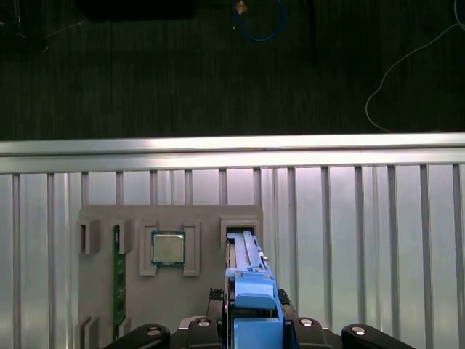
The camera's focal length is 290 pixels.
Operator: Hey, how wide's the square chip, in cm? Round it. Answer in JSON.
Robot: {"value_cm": 3}
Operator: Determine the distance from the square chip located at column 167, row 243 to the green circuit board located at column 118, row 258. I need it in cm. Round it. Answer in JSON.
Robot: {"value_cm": 5}
